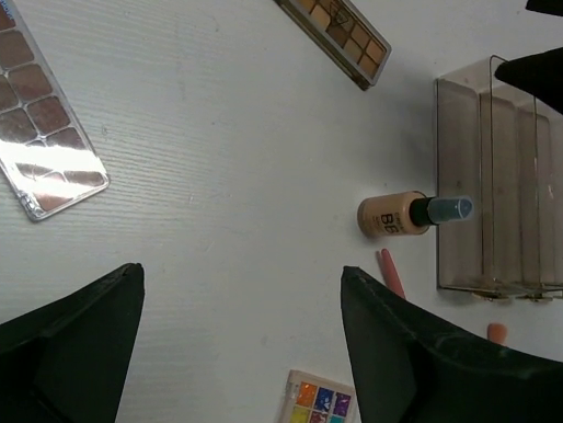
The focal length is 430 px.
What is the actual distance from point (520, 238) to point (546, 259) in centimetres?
3.7

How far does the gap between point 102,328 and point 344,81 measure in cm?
34.1

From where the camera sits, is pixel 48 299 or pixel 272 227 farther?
pixel 272 227

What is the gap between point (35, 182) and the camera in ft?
0.821

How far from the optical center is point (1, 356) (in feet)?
0.217

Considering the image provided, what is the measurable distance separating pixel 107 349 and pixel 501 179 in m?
0.518

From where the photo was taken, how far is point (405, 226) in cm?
35.3

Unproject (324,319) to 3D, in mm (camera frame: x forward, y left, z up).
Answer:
(362, -36, -91)

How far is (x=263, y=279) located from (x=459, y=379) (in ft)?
0.895

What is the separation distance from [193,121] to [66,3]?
109mm

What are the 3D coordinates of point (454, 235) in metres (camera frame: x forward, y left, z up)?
(0.460, -0.180, -0.025)

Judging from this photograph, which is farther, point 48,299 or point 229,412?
point 229,412

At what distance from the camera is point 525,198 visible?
548mm

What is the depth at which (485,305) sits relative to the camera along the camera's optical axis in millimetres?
487

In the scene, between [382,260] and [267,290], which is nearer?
[267,290]

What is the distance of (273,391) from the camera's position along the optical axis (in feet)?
1.077

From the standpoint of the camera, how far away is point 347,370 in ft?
1.218

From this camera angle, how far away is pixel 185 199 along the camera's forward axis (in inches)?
11.95

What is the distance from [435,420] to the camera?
72 millimetres

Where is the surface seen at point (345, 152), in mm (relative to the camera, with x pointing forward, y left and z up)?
(391, -57, 52)

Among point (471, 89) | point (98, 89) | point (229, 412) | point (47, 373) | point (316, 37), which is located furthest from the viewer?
point (471, 89)

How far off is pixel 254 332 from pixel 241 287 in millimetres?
36

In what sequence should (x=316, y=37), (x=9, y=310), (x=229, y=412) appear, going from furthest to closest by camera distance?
1. (x=316, y=37)
2. (x=229, y=412)
3. (x=9, y=310)
